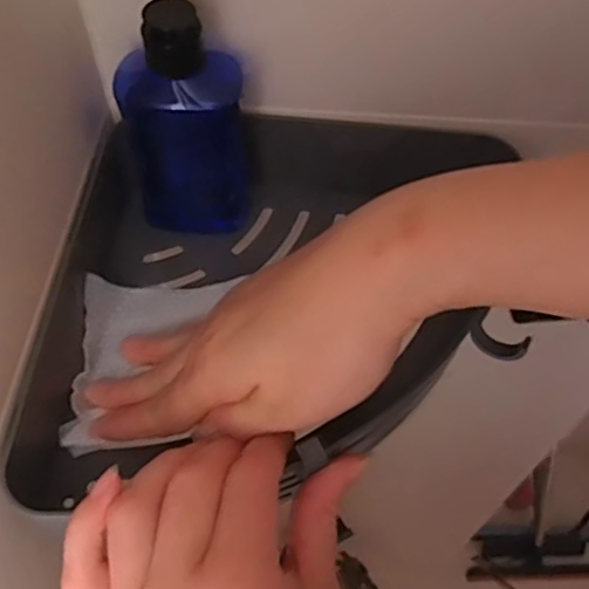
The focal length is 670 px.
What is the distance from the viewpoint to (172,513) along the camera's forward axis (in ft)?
0.764

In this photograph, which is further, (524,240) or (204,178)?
(204,178)

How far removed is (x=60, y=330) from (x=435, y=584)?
125.4 cm

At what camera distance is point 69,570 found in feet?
0.764

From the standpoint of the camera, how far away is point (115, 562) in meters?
0.232

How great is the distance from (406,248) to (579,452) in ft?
3.994

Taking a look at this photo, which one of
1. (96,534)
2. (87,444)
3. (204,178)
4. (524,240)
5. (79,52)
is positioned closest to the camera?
(524,240)

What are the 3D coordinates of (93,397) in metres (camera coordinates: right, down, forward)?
(-0.096, 0.049, 0.319)

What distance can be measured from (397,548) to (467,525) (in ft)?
0.493

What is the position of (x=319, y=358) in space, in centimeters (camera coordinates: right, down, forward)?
(0.9, 2.3, 23.5)

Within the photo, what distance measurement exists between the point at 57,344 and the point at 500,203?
211mm

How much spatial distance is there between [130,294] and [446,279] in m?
0.197

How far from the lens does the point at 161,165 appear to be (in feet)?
1.223

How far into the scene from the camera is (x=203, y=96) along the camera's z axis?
0.311 metres

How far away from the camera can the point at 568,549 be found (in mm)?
1383

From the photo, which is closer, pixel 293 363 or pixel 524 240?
pixel 524 240

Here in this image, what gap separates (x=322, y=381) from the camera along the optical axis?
0.778ft

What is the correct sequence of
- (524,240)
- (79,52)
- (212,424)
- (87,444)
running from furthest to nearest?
(79,52), (87,444), (212,424), (524,240)

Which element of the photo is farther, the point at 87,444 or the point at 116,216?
the point at 116,216

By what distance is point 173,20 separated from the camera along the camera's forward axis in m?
0.282

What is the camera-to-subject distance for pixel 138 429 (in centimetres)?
29.8

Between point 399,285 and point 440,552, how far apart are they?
128.5cm

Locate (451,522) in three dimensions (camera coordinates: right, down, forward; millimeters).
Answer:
(319, 463, 1362)
